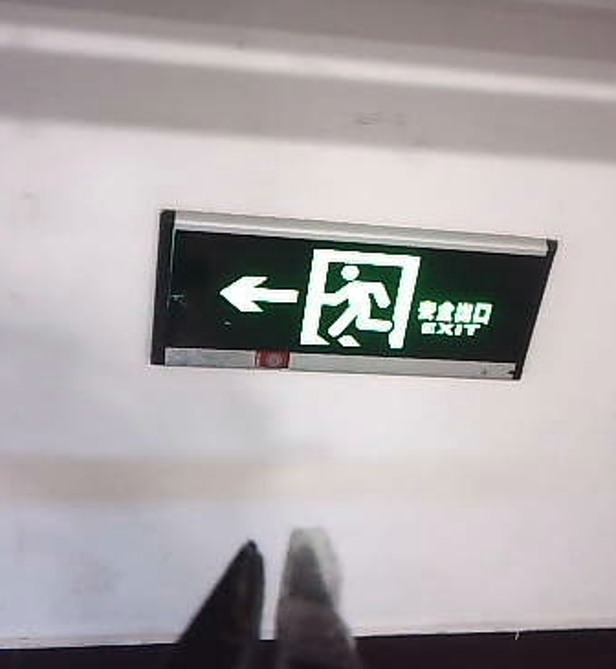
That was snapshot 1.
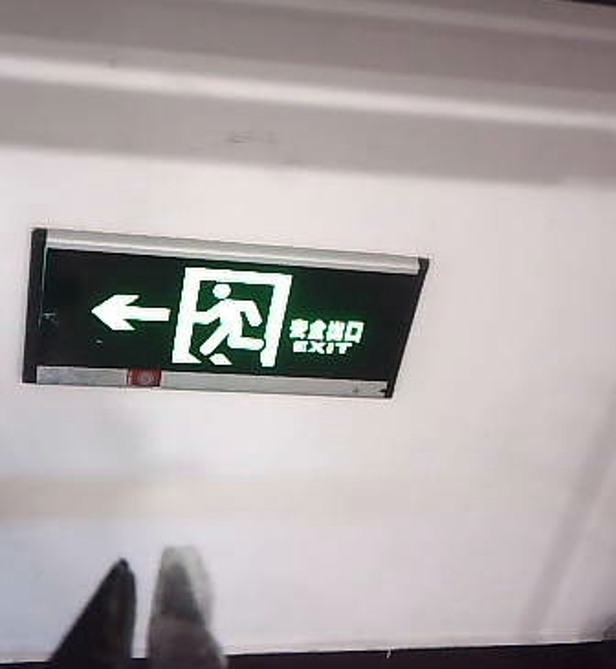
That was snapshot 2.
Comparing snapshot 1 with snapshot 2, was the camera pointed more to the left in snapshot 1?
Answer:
Yes.
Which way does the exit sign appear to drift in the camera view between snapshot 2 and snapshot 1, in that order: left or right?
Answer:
Right.
